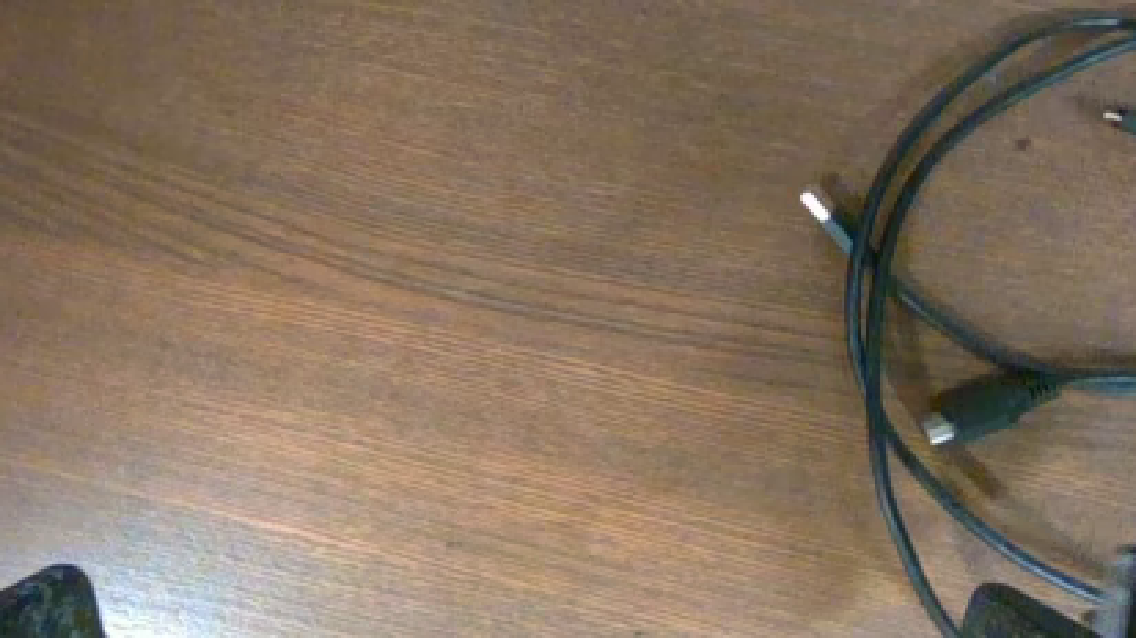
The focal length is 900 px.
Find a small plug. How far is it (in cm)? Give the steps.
Pixel: (980, 405)
Opposite edges: (922, 427), (1055, 382)
Size in the image = √((1055 − 922)² + (427 − 382)²) = 140 px
Physical size ≈ 5.3 cm
Distance from the camera = focal length × physical size / size in the image = 900 × 5.3 / 140 = 34.1 cm
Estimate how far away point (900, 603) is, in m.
0.35
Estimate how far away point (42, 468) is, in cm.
38.4
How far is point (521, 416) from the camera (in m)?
0.37
